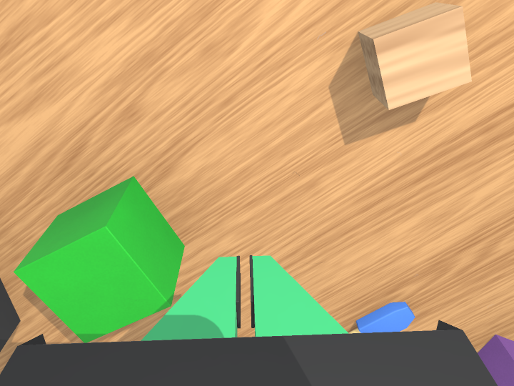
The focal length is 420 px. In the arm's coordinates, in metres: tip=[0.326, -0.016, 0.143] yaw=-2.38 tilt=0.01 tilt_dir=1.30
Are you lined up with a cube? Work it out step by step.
Cube: at (106, 262)
Where the gripper would land: (245, 187)
Gap right in the image ≈ -0.046 m
Gap up in the image ≈ -0.008 m
Image right, in the arm's axes = (cos(yaw), sin(yaw)) = (cos(-2.38), sin(-2.38)) = (-0.724, -0.690)
Image up, in the arm's axes = (-sin(yaw), cos(yaw)) = (0.690, -0.724)
Move = gap right · image right + gap up · image up = -0.046 · (-0.724, -0.690) + (-0.008) · (0.690, -0.724) = (0.028, 0.038) m
Goal = tip + move = (0.326, -0.016) + (0.028, 0.038) = (0.354, 0.022) m
Distance to move = √(0.028² + 0.038²) = 0.047 m
Lined up (within 0.02 m)? 0.047 ≥ 0.02, so no
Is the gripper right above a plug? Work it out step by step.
Plug: at (386, 319)
Where the gripper would land: (245, 187)
Gap right in the image ≈ 0.065 m
Gap up in the image ≈ -0.068 m
Image right, in the arm's axes = (cos(yaw), sin(yaw)) = (cos(-2.38), sin(-2.38)) = (-0.724, -0.690)
Image up, in the arm's axes = (-sin(yaw), cos(yaw)) = (0.690, -0.724)
Move = gap right · image right + gap up · image up = 0.065 · (-0.724, -0.690) + (-0.068) · (0.690, -0.724) = (-0.094, 0.004) m
Goal = tip + move = (0.326, -0.016) + (-0.094, 0.004) = (0.232, -0.012) m
Distance to move = √((-0.094)² + 0.004²) = 0.094 m
Lined up (within 0.02 m)? 0.094 ≥ 0.02, so no
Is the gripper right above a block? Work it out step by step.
Block: at (417, 54)
Where the gripper would land: (245, 187)
Gap right in the image ≈ 0.054 m
Gap up in the image ≈ 0.054 m
Image right, in the arm's axes = (cos(yaw), sin(yaw)) = (cos(-2.38), sin(-2.38)) = (-0.724, -0.690)
Image up, in the arm's axes = (-sin(yaw), cos(yaw)) = (0.690, -0.724)
Move = gap right · image right + gap up · image up = 0.054 · (-0.724, -0.690) + 0.054 · (0.690, -0.724) = (-0.002, -0.076) m
Goal = tip + move = (0.326, -0.016) + (-0.002, -0.076) = (0.324, -0.092) m
Distance to move = √((-0.002)² + (-0.076)²) = 0.076 m
Lined up (within 0.02 m)? 0.076 ≥ 0.02, so no
